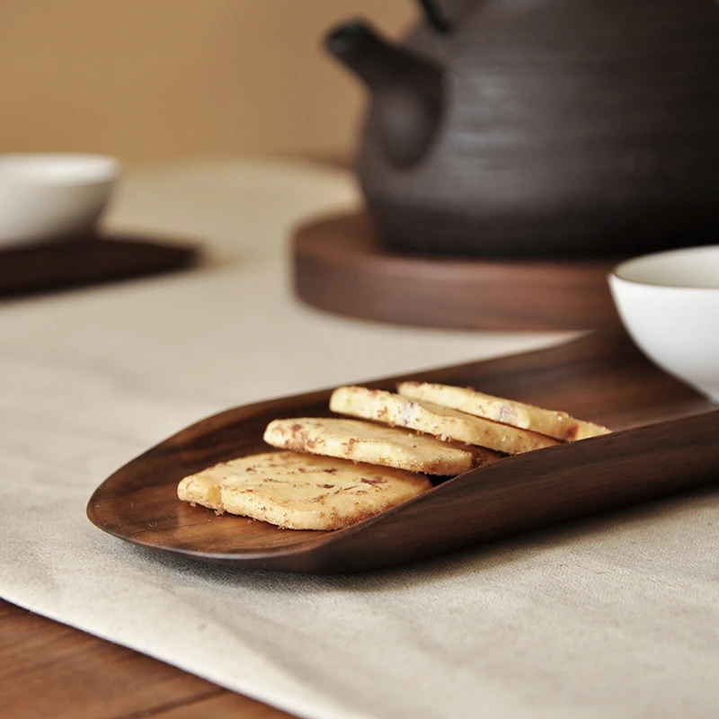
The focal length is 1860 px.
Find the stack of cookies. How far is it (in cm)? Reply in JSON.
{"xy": [376, 454], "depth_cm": 42.8}
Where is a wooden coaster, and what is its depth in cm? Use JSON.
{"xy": [444, 284], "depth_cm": 63.0}
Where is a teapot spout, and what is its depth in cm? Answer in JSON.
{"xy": [395, 90], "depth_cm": 63.1}
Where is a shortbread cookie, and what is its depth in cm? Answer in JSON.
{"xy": [301, 490], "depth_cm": 42.0}
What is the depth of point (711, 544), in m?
0.434
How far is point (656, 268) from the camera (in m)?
0.514
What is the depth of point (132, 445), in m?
0.512
